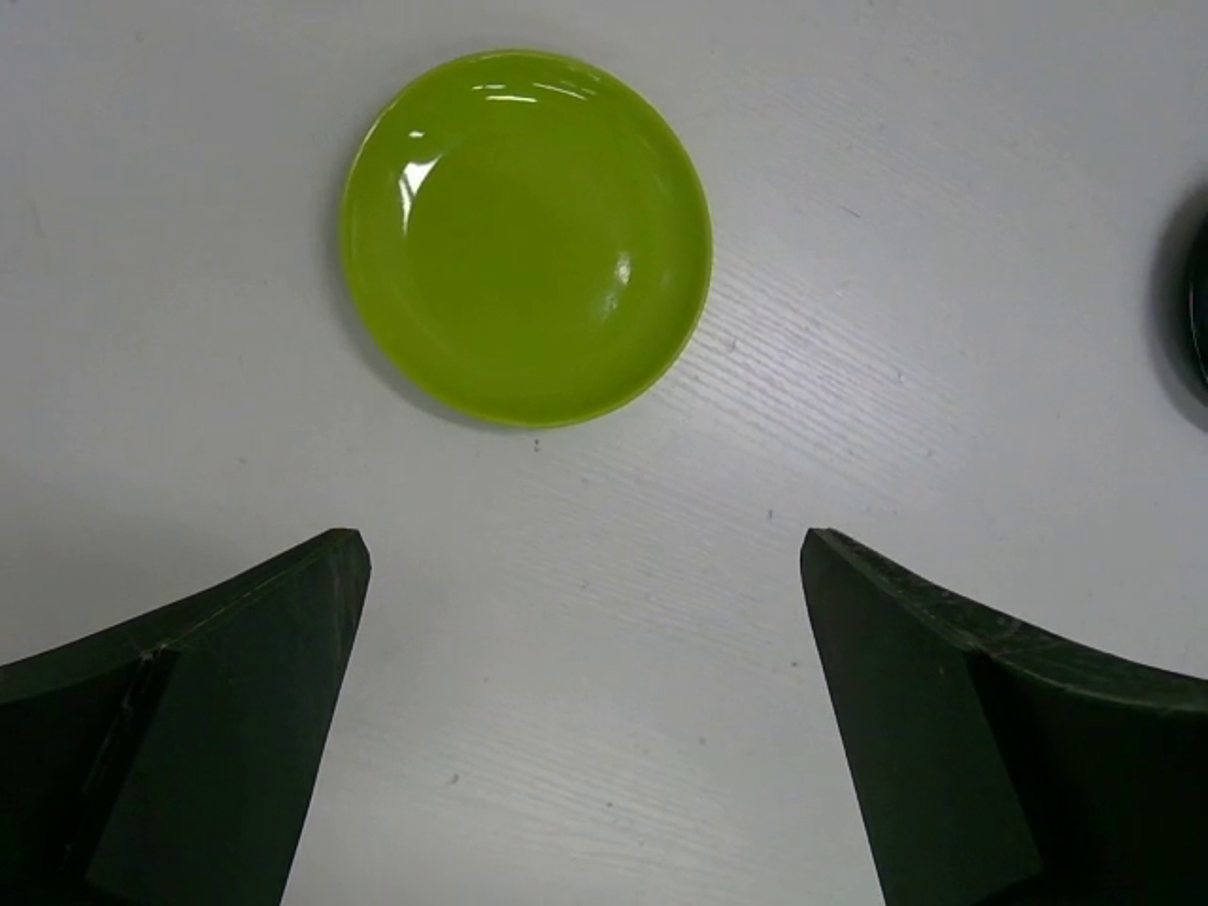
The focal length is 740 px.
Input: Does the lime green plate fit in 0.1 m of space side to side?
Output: no
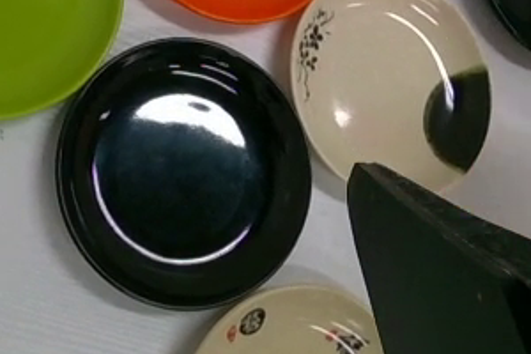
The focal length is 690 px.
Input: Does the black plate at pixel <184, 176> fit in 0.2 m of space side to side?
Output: yes
